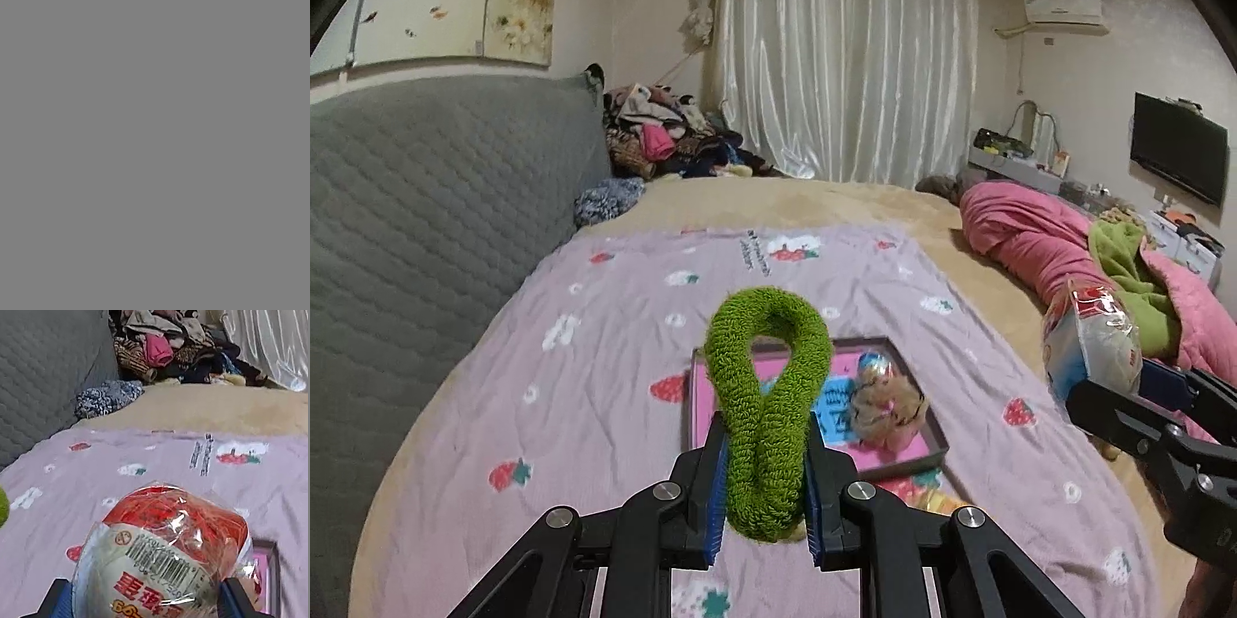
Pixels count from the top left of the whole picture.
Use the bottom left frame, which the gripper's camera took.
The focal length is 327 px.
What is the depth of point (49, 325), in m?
1.196
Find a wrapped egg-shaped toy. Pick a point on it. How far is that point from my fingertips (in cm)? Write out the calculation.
Where the fingertips would meet: pixel (150, 591), depth ≈ 12.9 cm
Wrapped egg-shaped toy: pixel (159, 587), depth ≈ 9.7 cm
Forward = object depth - fingertip depth = 9.7 - 12.9 = -3.2 cm
Right of the fingertips ≈ 0.2 cm
Down from the fingertips ≈ -1.0 cm
Distance = √(forward² + right² + down²) = √((-3.2)² + 0.2² + (-1.0)²) = 3.4 cm
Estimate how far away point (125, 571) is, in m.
0.100
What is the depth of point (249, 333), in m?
2.169
